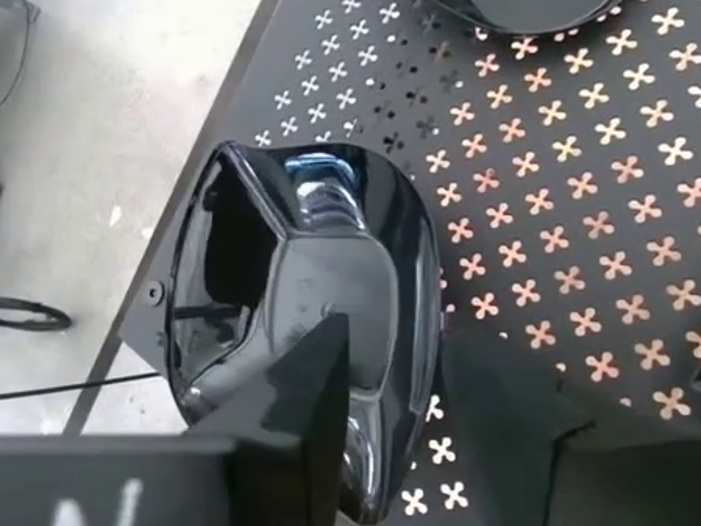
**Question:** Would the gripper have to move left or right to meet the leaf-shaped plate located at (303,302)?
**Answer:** Left, that's it.

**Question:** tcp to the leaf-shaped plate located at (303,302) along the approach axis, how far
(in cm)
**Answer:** 0.7 centimetres in the pointing direction.

